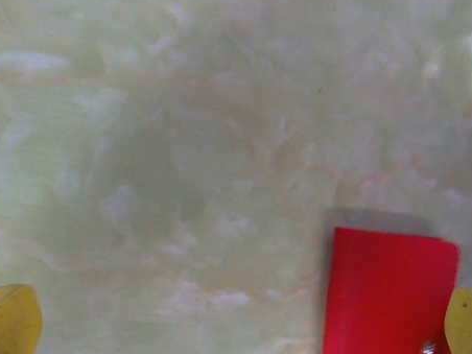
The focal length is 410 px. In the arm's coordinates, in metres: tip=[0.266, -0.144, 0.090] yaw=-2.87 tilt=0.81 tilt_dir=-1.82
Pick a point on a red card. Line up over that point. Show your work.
Red card: pixel (391, 279)
Where the gripper would land: (153, 255)
Gap right in the picture ≈ 0.113 m
Gap up in the picture ≈ -0.013 m
Picture right, in the arm's axes = (cos(yaw), sin(yaw)) = (cos(-2.87), sin(-2.87)) = (-0.963, -0.268)
Picture up, in the arm's axes = (-sin(yaw), cos(yaw)) = (0.268, -0.963)
Move = gap right · picture right + gap up · picture up = 0.113 · (-0.963, -0.268) + (-0.013) · (0.268, -0.963) = (-0.112, -0.018) m
Target = tip + move = (0.266, -0.144) + (-0.112, -0.018) = (0.154, -0.162) m
Distance to move = √((-0.112)² + (-0.018)²) = 0.113 m
Lined up already (within 0.02 m)? 0.113 ≥ 0.02, so no
